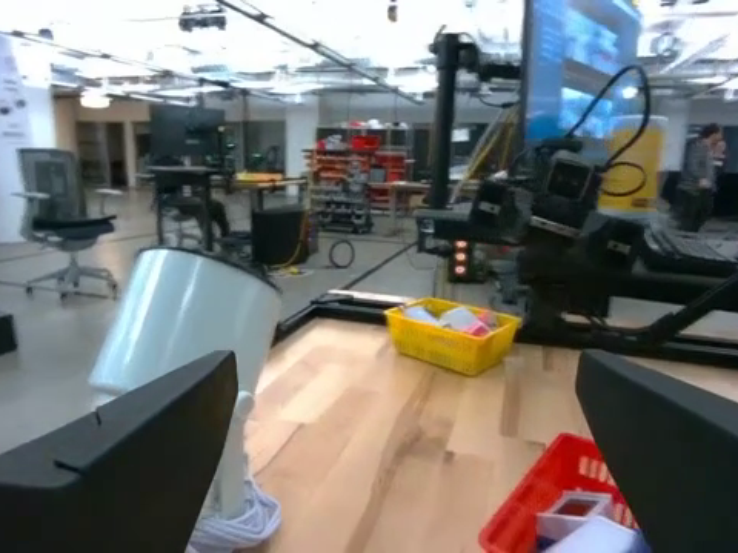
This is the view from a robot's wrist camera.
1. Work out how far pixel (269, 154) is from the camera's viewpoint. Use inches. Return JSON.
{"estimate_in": 211}
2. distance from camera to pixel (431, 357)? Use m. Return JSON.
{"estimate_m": 0.64}
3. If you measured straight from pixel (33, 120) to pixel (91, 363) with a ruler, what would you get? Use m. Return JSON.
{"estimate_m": 3.52}
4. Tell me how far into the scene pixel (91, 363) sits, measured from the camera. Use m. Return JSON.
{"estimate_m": 2.79}
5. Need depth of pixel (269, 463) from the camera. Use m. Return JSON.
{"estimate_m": 0.43}
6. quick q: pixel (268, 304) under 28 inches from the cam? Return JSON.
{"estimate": true}
